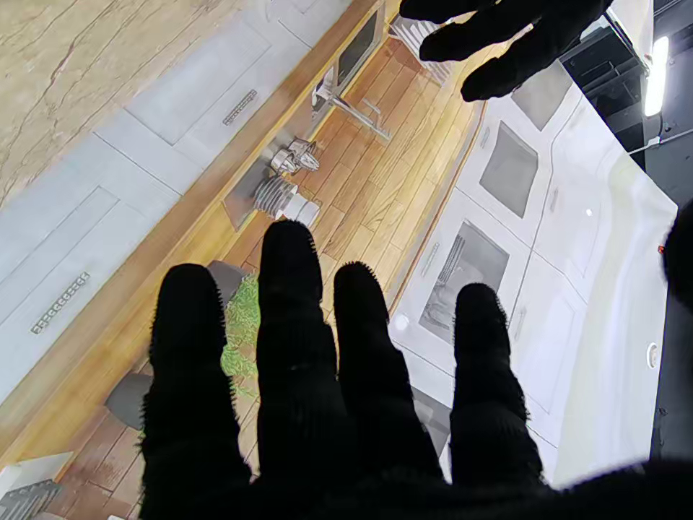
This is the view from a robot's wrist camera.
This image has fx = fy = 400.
The spot at x=64, y=232 sits 0.48 m from the camera.
distance from the spot at x=410, y=211 to the spot at x=94, y=328 is roughly 0.48 m
The spot at x=410, y=211 is farther from the camera than the spot at x=12, y=87 by 0.37 m.
The depth at the spot at x=105, y=360 is 0.48 m.
The straight-line distance between the spot at x=64, y=232 and the spot at x=398, y=172 is 0.48 m.
By my estimate, the spot at x=398, y=172 is 0.69 m from the camera.
Out of the spot at x=94, y=328 and the spot at x=569, y=431, closest to the camera is the spot at x=94, y=328.
